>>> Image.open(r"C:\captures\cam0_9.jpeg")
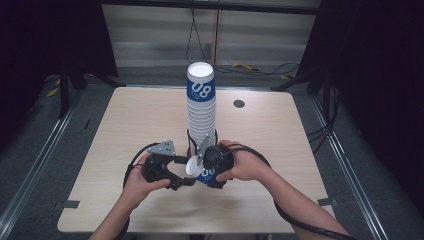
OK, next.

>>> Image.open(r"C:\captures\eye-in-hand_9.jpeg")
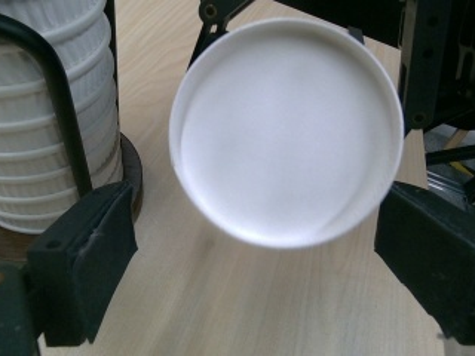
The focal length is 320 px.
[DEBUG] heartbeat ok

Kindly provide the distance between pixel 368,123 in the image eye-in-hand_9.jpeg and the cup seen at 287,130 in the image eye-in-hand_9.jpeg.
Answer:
Measured in 3D, the distance from pixel 368,123 in the image eye-in-hand_9.jpeg to the cup seen at 287,130 in the image eye-in-hand_9.jpeg is 2.1cm.
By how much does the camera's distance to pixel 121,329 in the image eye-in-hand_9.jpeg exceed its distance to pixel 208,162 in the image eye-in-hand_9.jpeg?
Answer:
The additional distance from the camera to pixel 121,329 in the image eye-in-hand_9.jpeg, beyond pixel 208,162 in the image eye-in-hand_9.jpeg, is 6.8cm.
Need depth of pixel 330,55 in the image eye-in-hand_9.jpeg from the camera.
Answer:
The scene depth at pixel 330,55 in the image eye-in-hand_9.jpeg is 8.1cm.
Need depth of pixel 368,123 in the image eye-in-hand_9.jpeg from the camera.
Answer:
Pixel 368,123 in the image eye-in-hand_9.jpeg sits 8.4cm from the camera.
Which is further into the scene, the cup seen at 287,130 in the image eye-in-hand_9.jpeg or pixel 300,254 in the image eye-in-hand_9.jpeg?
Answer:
For the cup seen at 287,130 in the image eye-in-hand_9.jpeg versus pixel 300,254 in the image eye-in-hand_9.jpeg, the deeper object is pixel 300,254 in the image eye-in-hand_9.jpeg.
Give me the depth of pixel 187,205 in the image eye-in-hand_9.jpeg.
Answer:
In camera coordinates, pixel 187,205 in the image eye-in-hand_9.jpeg has a depth of 20.9cm.
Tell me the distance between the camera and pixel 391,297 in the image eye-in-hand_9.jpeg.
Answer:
The distance between the lens and pixel 391,297 in the image eye-in-hand_9.jpeg is 20.5cm.
